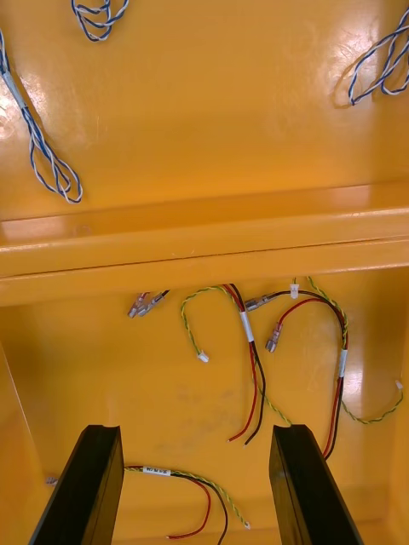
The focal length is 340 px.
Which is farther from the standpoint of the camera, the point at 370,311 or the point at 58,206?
the point at 370,311

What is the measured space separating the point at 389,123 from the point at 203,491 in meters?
0.318

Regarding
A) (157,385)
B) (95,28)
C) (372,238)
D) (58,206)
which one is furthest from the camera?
(157,385)

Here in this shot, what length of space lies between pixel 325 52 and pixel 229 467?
12.26 inches

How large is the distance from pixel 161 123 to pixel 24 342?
0.593ft

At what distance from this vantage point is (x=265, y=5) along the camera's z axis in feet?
0.594

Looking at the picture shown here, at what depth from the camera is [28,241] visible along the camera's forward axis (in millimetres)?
161

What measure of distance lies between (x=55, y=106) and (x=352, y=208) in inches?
6.86

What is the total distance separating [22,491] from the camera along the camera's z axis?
257 millimetres

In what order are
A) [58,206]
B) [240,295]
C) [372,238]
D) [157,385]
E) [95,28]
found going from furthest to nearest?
[157,385], [240,295], [58,206], [95,28], [372,238]

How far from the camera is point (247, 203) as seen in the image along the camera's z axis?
197 millimetres

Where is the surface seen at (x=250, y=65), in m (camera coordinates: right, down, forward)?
(0.030, -0.118, 0.190)

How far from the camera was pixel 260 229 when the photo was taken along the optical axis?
158mm

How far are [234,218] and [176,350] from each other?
12.3 centimetres

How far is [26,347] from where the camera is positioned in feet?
0.806

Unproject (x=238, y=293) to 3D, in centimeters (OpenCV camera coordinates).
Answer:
(2.8, 1.5, 23.3)

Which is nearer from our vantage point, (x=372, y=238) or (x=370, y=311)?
(x=372, y=238)

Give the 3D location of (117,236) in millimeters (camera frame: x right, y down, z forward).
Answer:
(-38, -17, 158)

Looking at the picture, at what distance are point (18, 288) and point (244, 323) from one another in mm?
145

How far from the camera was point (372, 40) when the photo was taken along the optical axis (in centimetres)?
18.8

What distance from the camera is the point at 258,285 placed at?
23.4cm

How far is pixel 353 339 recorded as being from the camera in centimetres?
24.8

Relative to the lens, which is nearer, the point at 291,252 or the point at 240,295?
the point at 291,252
